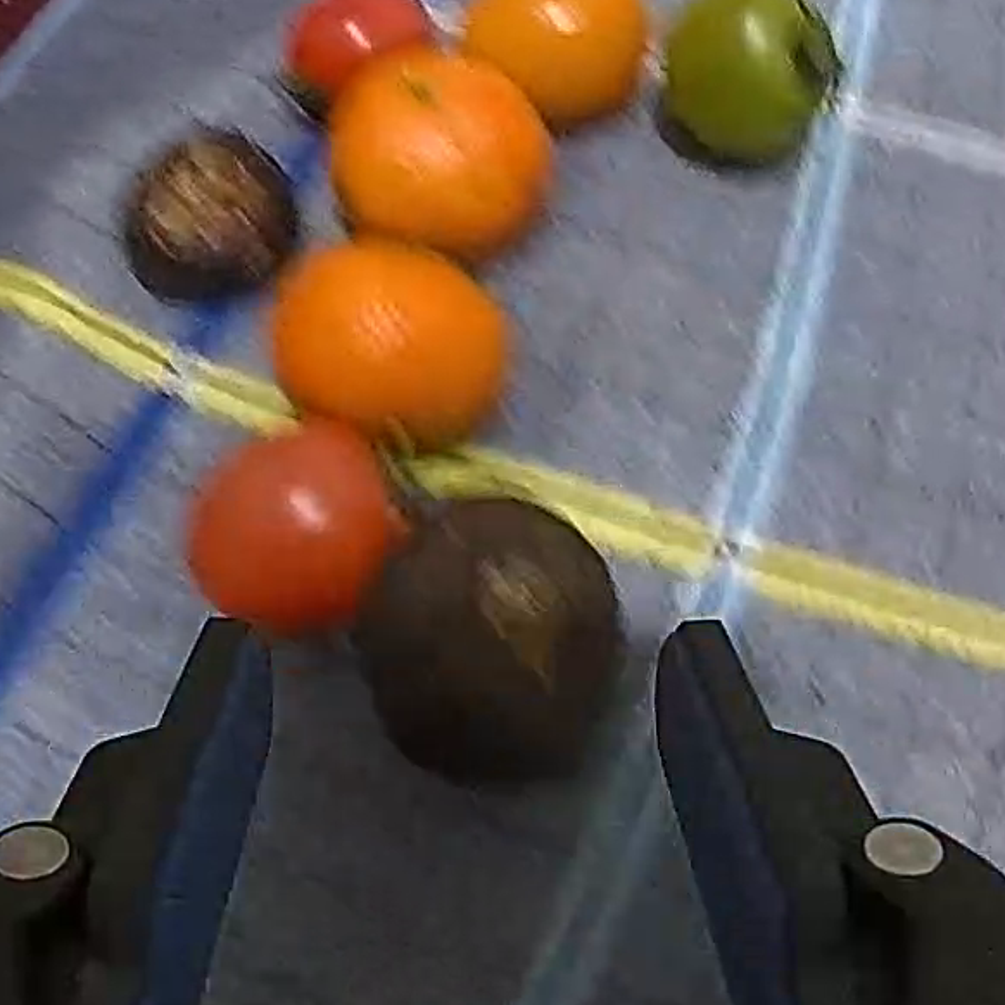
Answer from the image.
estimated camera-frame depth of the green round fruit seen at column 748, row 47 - 7 in
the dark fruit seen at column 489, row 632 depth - 5 in
